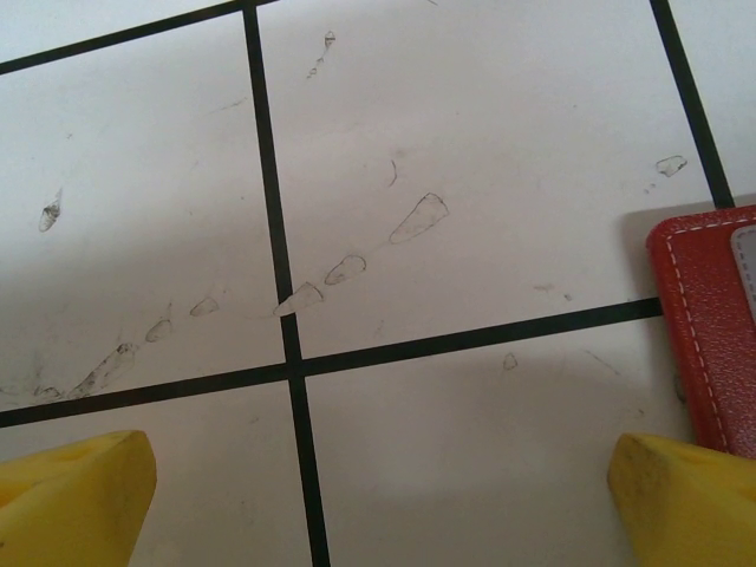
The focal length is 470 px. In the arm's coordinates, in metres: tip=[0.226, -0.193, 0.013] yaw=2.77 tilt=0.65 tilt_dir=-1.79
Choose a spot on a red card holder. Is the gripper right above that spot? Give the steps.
Red card holder: at (699, 256)
Going straight down, the gripper lands at: (386, 449)
Offset right in the image ≈ 0.064 m
Offset up in the image ≈ 0.040 m
Image right, in the arm's axes = (cos(yaw), sin(yaw)) = (cos(2.77), sin(2.77)) = (-0.932, 0.363)
Image up, in the arm's axes = (-sin(yaw), cos(yaw)) = (-0.363, -0.932)
Move = offset right · image right + offset up · image up = 0.064 · (-0.932, 0.363) + 0.040 · (-0.363, -0.932) = (-0.074, -0.014) m
New position = tip + move = (0.226, -0.193) + (-0.074, -0.014) = (0.152, -0.207) m
Distance to move = √((-0.074)² + (-0.014)²) = 0.075 m
Lined up (within 0.02 m)? 0.075 ≥ 0.02, so no
